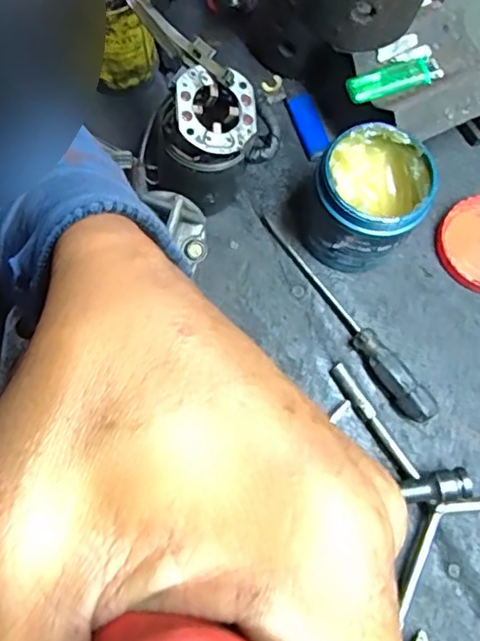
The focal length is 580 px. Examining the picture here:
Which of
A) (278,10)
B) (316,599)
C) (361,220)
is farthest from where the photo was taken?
(278,10)

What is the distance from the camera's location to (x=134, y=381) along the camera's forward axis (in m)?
0.119

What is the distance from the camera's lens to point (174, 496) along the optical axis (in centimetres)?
10.6

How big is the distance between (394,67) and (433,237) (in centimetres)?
15.7

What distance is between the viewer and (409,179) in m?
0.485

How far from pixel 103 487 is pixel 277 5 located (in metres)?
0.521

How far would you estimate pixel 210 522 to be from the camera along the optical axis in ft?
0.343

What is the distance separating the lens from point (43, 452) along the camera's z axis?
112mm

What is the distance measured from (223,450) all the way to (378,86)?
463mm

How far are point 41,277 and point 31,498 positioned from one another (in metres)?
0.091

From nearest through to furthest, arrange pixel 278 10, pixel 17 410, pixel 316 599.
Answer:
pixel 316 599
pixel 17 410
pixel 278 10

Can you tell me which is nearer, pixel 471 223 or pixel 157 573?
pixel 157 573

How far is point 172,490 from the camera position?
10.6cm

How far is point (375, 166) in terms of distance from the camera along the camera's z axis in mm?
487

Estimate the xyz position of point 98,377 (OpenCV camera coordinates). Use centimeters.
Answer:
(-2.9, 1.2, 12.0)

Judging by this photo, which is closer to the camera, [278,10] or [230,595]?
[230,595]

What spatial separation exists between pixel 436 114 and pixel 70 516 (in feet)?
1.574

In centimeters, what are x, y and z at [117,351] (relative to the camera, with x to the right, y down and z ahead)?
(-2.6, 0.6, 12.3)

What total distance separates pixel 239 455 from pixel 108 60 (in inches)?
20.13

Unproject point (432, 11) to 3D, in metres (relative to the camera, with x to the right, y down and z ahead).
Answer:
(0.175, -0.281, 0.520)

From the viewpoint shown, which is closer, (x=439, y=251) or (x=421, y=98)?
(x=421, y=98)

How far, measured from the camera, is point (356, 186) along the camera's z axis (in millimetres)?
477

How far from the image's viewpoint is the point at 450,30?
0.511 meters
